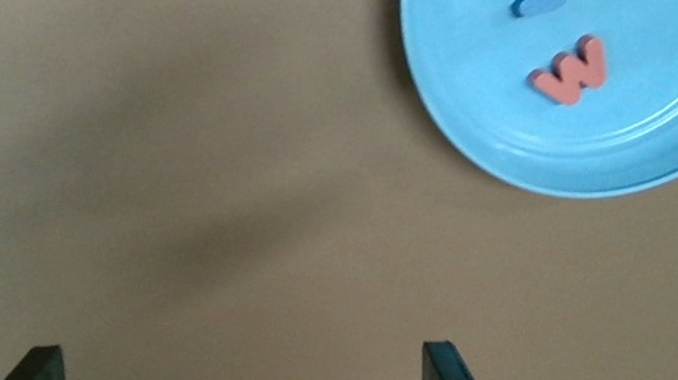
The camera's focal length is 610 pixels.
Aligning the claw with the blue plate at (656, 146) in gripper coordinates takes 19.4 cm to the right and 3.7 cm up.
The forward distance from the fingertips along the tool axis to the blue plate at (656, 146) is 13.5 cm.
